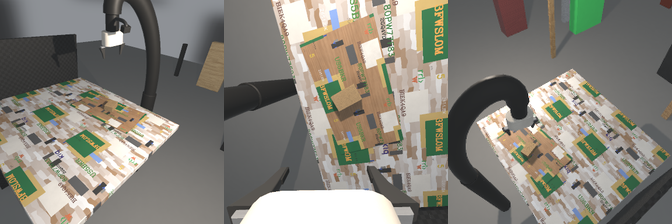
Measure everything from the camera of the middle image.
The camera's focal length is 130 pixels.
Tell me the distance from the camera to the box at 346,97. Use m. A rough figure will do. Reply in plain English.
I'd say 0.37m.
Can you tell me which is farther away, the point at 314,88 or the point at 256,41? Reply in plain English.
The point at 256,41 is more distant.
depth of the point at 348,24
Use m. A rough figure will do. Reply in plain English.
Depth: 0.34m.
